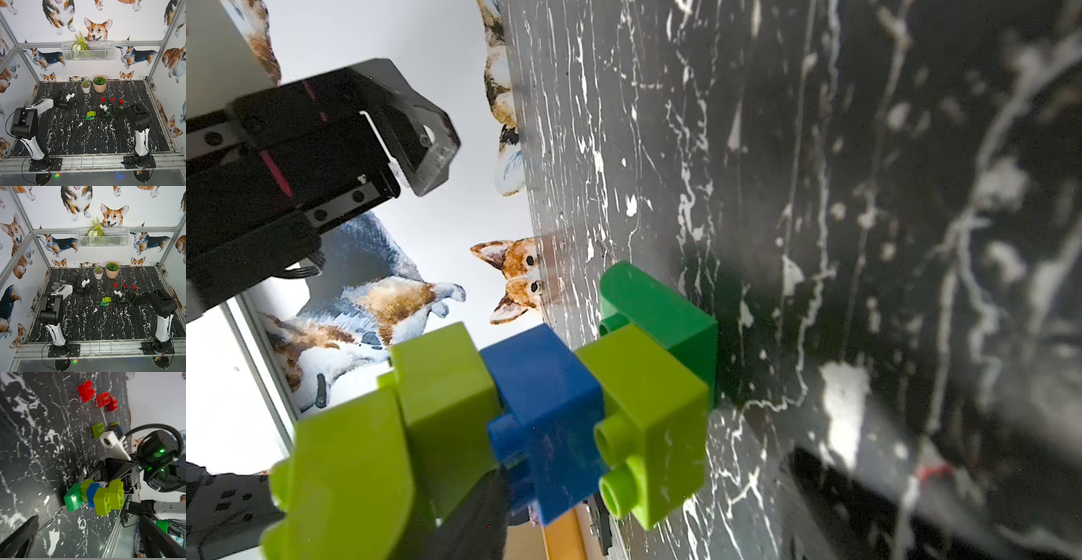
| farther from camera (the point at [490, 279] vs the point at [648, 546]) | the point at [490, 279] |
| depth reading for the point at [236, 535] | 35 cm |
| Distance (the point at [236, 535], the point at [490, 279]) | 41 cm |
